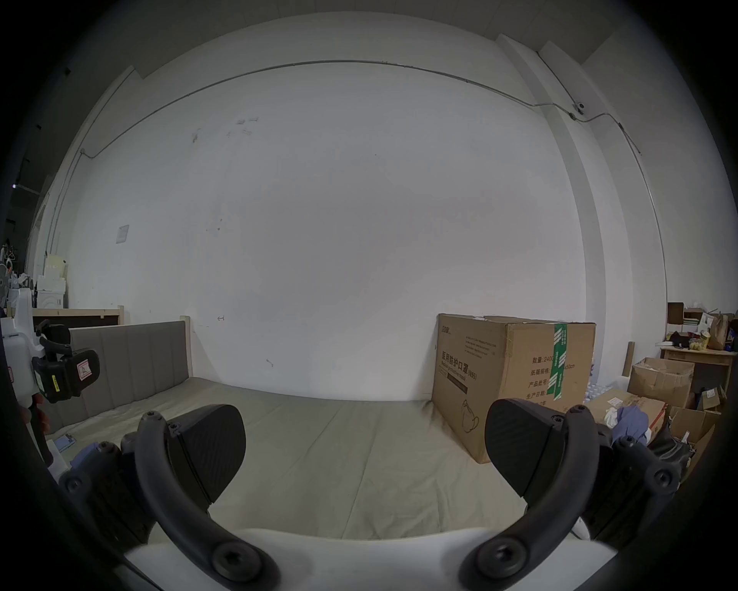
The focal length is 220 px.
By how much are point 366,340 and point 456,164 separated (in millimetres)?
1268

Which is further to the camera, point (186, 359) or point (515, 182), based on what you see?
point (515, 182)

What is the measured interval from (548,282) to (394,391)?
131.2 cm

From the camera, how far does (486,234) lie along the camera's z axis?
1.208m

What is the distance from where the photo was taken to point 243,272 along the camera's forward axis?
1131mm

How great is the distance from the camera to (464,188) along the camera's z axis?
1210 millimetres

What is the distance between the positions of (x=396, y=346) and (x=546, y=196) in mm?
1660

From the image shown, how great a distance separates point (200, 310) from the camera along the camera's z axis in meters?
1.104

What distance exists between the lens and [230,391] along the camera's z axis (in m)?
0.996

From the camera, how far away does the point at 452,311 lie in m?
1.188

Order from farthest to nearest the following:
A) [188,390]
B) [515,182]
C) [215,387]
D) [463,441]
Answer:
1. [515,182]
2. [215,387]
3. [188,390]
4. [463,441]

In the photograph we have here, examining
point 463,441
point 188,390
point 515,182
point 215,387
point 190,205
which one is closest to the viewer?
point 463,441

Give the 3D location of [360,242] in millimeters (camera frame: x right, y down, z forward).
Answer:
(-49, -296, 1172)

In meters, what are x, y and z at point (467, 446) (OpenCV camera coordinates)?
(0.376, 0.570, 0.651)

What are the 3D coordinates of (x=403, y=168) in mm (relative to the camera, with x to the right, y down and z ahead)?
(208, -791, 1197)

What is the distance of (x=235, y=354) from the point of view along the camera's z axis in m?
1.109

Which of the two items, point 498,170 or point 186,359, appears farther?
point 498,170

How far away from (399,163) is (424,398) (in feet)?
4.704

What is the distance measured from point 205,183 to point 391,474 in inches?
75.55

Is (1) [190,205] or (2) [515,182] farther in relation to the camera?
(2) [515,182]

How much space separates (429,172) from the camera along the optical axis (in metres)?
1.204

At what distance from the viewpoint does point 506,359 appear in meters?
0.560

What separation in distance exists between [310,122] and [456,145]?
3.401 ft
